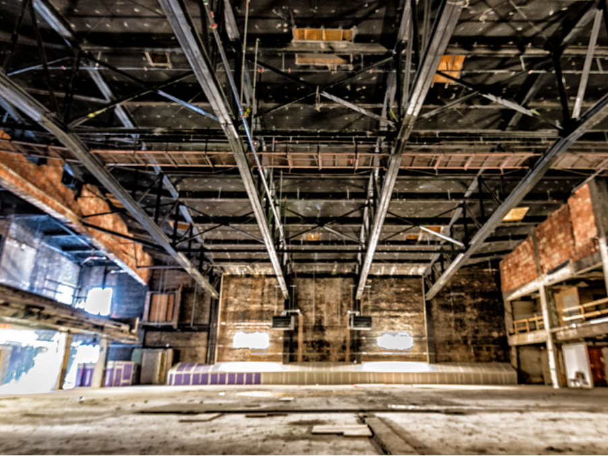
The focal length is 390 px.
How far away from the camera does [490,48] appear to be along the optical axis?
734cm

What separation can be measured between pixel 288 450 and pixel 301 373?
16725mm

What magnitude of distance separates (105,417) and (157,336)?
16442 mm

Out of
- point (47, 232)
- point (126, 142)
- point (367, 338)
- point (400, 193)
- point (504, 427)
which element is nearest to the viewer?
point (504, 427)

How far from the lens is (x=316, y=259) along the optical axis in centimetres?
1904

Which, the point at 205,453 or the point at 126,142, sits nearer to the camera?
the point at 205,453

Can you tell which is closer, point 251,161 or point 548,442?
point 548,442

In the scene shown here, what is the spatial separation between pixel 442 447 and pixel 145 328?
1993cm

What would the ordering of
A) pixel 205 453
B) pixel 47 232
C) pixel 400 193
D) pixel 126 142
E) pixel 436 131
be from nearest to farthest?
pixel 205 453
pixel 436 131
pixel 126 142
pixel 400 193
pixel 47 232

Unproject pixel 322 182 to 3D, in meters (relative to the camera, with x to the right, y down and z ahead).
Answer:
(0.60, -1.45, 12.20)

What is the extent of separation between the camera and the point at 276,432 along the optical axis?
350 centimetres

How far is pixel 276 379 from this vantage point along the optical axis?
60.9 ft

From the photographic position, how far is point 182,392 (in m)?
11.5

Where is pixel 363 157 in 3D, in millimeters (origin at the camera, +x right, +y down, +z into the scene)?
(1372, -1617, 8868)

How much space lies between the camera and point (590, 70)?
7.83 metres

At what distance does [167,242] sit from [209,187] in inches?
87.6

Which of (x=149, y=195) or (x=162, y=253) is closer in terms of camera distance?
(x=149, y=195)

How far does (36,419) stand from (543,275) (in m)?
17.0

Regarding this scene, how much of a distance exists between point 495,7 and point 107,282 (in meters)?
20.5

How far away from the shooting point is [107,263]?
66.3ft

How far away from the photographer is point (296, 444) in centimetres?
292

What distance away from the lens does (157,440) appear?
323 cm

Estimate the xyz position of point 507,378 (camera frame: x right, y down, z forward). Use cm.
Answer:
(945, 697, 1759)
